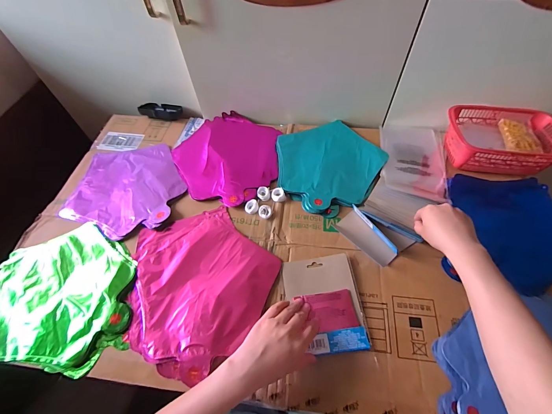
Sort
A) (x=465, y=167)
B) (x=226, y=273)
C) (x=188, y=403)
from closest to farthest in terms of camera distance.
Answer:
(x=188, y=403)
(x=226, y=273)
(x=465, y=167)

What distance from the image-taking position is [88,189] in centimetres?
60.8

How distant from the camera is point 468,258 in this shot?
0.384 m

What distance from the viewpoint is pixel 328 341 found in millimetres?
423

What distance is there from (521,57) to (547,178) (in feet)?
3.546

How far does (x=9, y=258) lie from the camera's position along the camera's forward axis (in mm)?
524

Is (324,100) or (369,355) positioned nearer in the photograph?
(369,355)

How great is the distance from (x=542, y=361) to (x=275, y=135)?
22.86 inches

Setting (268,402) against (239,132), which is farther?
(239,132)

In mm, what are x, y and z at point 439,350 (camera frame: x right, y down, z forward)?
(246, 215, 417)

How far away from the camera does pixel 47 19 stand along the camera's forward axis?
0.763 meters

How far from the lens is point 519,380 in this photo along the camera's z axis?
296 mm

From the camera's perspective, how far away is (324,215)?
0.552 metres

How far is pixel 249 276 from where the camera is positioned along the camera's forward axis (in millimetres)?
471

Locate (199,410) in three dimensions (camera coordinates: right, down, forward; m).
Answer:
(-0.089, 0.237, 0.324)

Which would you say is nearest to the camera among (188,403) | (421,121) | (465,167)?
(188,403)

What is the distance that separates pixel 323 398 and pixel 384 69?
667mm

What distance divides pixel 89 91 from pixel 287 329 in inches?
38.53

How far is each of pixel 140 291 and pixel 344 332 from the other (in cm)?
34.2

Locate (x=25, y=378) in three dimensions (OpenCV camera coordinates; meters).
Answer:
(-0.911, 0.626, 1.013)

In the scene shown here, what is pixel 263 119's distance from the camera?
0.719 meters

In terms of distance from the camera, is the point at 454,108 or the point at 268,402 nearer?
the point at 268,402

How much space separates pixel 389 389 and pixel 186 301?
13.12 inches
